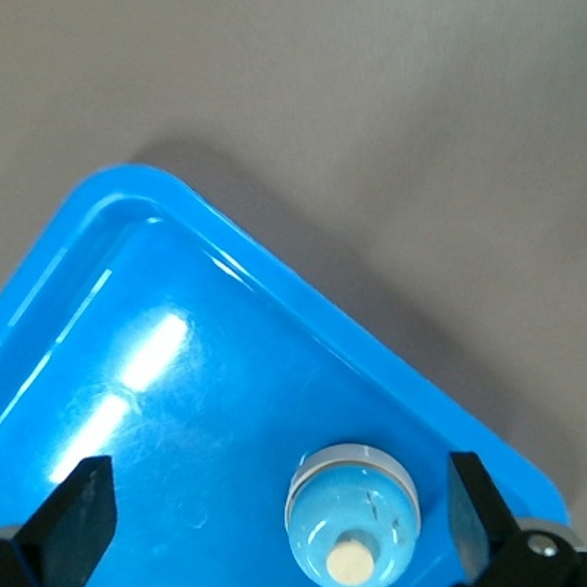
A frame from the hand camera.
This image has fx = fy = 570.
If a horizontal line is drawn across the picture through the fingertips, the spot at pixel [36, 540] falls below it.
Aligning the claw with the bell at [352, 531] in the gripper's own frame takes 2.7 cm right and 6.8 cm down.
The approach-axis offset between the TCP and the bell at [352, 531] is 7.3 cm.
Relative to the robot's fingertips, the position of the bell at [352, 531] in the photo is lower.
